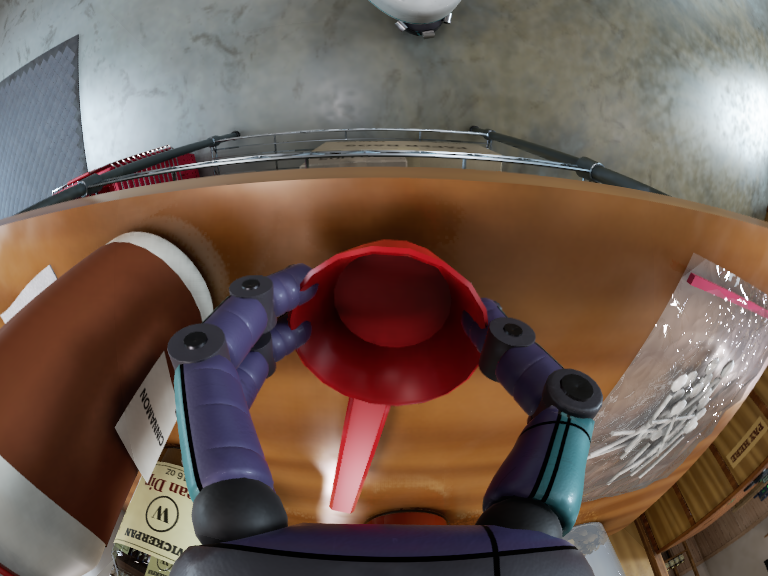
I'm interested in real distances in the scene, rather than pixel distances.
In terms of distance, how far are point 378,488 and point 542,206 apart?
199 millimetres

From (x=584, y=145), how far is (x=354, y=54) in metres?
0.854

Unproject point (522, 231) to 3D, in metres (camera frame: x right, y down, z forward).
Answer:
(0.050, -0.020, 0.116)

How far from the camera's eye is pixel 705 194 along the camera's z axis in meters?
1.077

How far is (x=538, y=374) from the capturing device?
67mm

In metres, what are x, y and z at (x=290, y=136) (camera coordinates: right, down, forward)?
(-0.307, -0.497, 1.027)

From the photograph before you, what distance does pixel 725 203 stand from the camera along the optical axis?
1.087 meters

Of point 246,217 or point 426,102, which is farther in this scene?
point 426,102

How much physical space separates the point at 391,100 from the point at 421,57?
17.4cm

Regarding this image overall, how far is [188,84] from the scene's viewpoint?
0.906m

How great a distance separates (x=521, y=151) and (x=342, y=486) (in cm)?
117.6

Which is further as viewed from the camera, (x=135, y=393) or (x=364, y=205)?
(x=364, y=205)

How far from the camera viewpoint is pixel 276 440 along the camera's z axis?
177 millimetres

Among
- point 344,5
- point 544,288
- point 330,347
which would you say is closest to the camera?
point 330,347

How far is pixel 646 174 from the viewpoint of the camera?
1.061 m

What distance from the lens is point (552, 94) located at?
94.4cm

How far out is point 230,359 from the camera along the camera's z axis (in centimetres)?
6.1

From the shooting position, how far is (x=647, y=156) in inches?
40.29

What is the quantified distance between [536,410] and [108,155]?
1.576 meters

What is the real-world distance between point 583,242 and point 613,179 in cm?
33.8

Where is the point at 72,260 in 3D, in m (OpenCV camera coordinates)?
(-0.152, -0.013, 0.119)

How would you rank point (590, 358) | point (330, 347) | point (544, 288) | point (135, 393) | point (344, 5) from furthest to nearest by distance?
1. point (344, 5)
2. point (590, 358)
3. point (544, 288)
4. point (330, 347)
5. point (135, 393)

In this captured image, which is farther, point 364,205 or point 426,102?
point 426,102
